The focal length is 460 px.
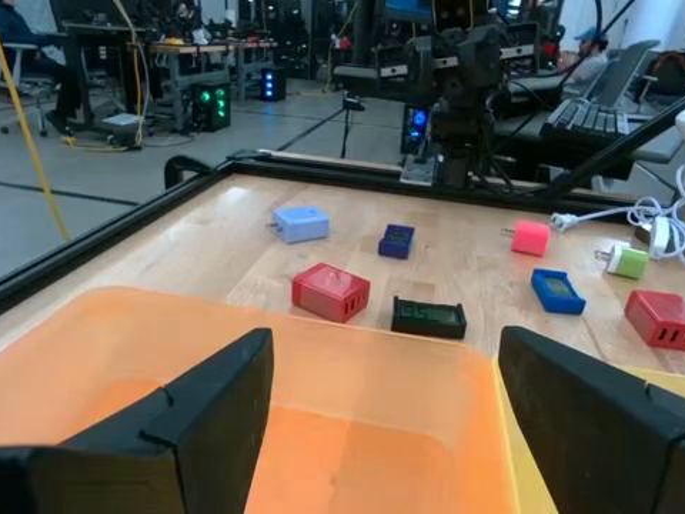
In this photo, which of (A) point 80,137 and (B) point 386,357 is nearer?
(B) point 386,357

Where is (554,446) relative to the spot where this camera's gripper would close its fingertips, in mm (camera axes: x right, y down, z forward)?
(29, 15, -25)

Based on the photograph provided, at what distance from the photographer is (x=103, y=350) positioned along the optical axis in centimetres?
31.0

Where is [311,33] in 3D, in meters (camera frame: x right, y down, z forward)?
(-0.384, -2.791, 5.788)

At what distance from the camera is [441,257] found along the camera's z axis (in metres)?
0.533

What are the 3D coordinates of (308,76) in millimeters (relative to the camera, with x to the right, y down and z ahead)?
(-440, -2370, 6087)

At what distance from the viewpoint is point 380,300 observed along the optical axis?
43.8cm

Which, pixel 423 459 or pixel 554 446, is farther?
pixel 423 459

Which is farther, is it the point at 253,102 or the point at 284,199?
the point at 253,102

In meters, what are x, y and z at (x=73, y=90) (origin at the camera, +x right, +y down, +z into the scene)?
(-2.490, -1.539, 4.264)

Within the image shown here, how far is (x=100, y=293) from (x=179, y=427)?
26.8 cm

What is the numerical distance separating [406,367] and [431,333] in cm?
11.1

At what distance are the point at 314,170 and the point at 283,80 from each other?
5.640 meters

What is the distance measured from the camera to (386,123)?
499.3 centimetres

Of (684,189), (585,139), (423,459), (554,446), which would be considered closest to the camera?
(554,446)

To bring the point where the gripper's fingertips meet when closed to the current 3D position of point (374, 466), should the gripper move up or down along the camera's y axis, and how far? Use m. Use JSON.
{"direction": "down", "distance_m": 0.102}

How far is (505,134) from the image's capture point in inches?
36.08

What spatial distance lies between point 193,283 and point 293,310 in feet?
0.352

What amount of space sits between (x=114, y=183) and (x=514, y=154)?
122.06 inches

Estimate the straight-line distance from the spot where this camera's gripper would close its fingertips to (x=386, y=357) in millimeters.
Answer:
181

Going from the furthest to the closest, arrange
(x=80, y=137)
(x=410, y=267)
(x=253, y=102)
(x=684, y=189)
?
(x=253, y=102) > (x=80, y=137) > (x=684, y=189) > (x=410, y=267)

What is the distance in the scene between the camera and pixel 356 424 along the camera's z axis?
0.296 m

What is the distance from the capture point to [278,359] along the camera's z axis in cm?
29.8

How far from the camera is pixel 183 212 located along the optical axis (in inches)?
23.97

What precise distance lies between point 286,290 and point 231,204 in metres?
0.246

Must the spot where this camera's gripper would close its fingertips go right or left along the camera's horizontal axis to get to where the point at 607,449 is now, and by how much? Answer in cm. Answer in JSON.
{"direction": "right", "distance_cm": 3.0}

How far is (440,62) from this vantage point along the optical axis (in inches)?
20.95
